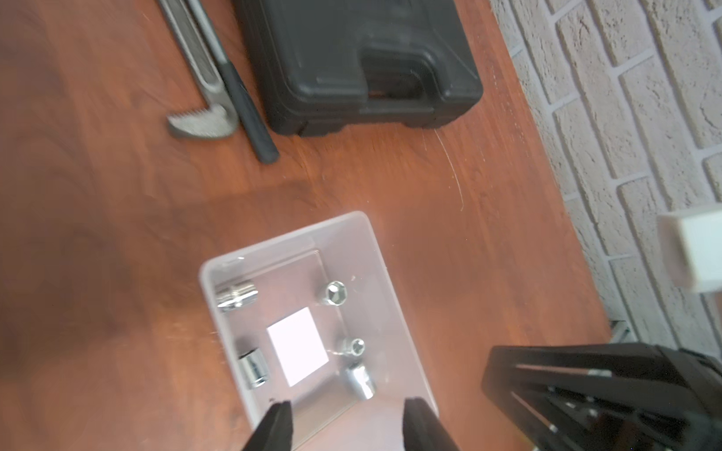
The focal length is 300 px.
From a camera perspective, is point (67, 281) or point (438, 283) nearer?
point (67, 281)

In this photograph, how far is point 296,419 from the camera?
0.217 meters

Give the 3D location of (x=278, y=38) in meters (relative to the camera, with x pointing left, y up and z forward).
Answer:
(0.060, 0.126, 0.218)

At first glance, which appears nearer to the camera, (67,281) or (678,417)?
(678,417)

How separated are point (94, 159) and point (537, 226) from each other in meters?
0.523

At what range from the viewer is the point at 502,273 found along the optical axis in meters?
0.391

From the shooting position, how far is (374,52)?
263 millimetres

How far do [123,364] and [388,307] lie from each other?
17.3 centimetres

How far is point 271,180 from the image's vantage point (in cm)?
25.4

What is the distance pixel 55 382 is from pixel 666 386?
30.6 cm

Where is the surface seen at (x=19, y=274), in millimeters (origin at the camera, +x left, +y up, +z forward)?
(197, -26, 163)

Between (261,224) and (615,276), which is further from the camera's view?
(615,276)

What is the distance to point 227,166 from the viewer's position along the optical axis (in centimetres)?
23.9

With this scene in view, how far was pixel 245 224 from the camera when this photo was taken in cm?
23.4

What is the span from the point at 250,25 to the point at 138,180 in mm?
142

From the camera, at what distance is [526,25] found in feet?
1.790

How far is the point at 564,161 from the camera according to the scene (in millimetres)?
548

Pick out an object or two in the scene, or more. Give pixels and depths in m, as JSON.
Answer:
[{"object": "black handled tool case", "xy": [355, 45], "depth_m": 0.252}, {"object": "black handle", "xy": [246, 113], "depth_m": 0.245}]
